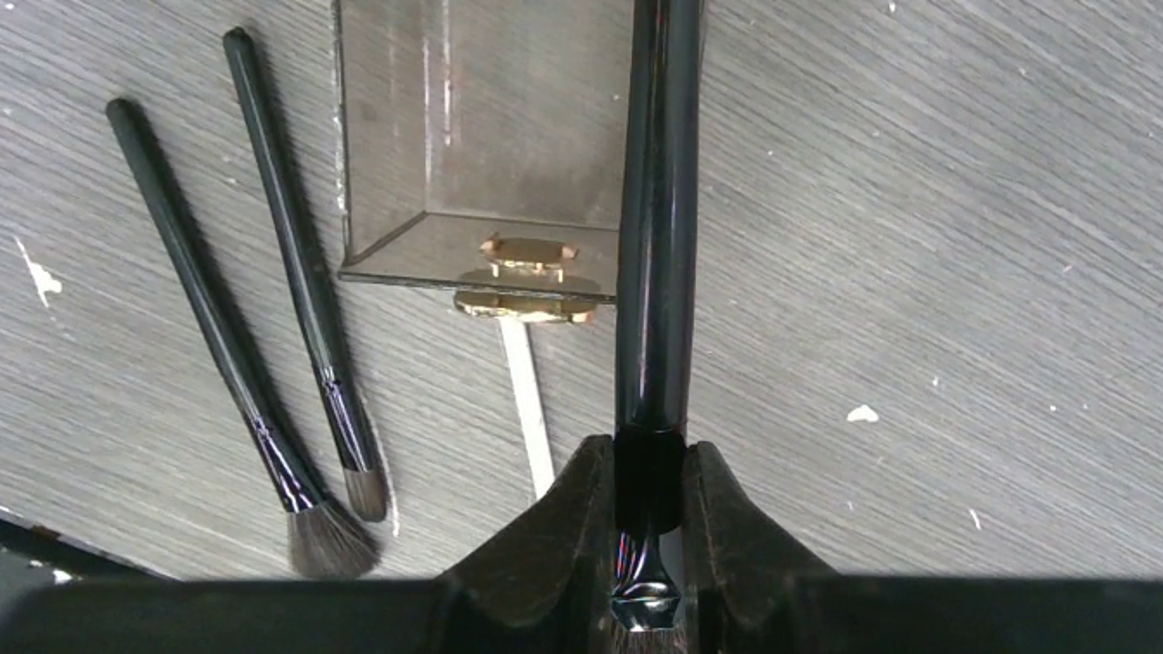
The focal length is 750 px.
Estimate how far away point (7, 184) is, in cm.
23.2
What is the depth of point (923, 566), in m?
0.291
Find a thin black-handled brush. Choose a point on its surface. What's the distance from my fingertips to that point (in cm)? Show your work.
Where the fingertips would meet: pixel (647, 456), depth ≈ 14.9 cm
Thin black-handled brush: pixel (307, 270), depth ≈ 23.7 cm
Forward = object depth − fingertip depth = 23.7 − 14.9 = 8.8 cm
Right of the fingertips ≈ -11.0 cm
Down from the fingertips ≈ -4.8 cm
Total distance = √(forward² + right² + down²) = √(8.8² + (-11.0)² + (-4.8)²) = 14.9 cm
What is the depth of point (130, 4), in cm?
21.3
